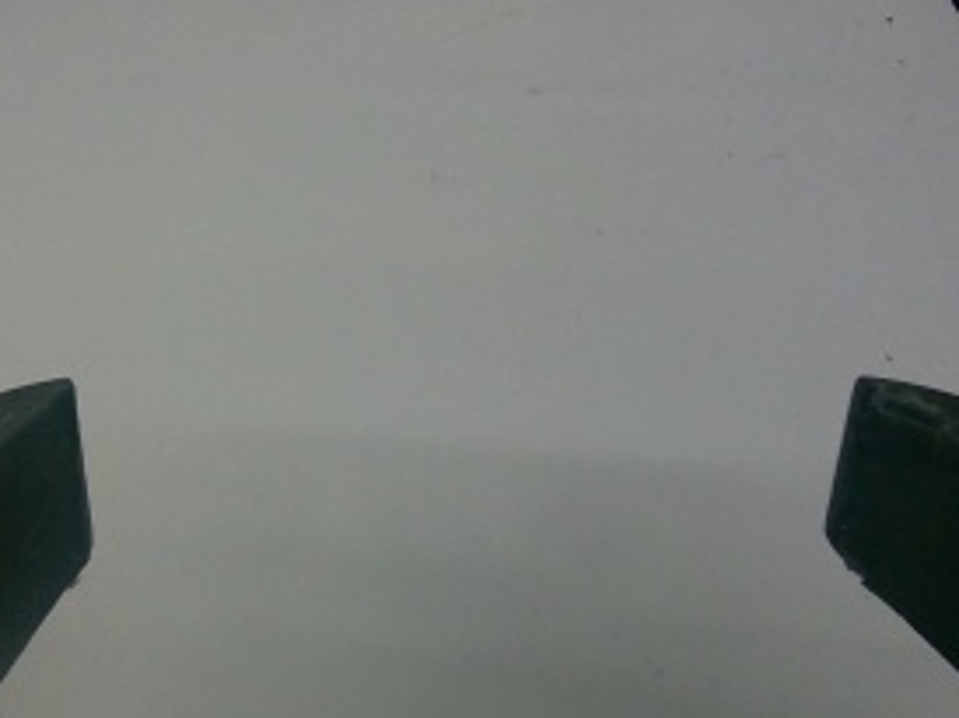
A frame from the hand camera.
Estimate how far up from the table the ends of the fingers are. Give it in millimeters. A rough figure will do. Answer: To bring its tips level with the table, the hand must descend 57 millimetres.
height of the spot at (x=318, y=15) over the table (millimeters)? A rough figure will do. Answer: Measured up from the table, the spot at (x=318, y=15) is at 0 millimetres.
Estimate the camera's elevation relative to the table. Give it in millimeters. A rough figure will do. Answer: The lens's height over the table is 151 millimetres.
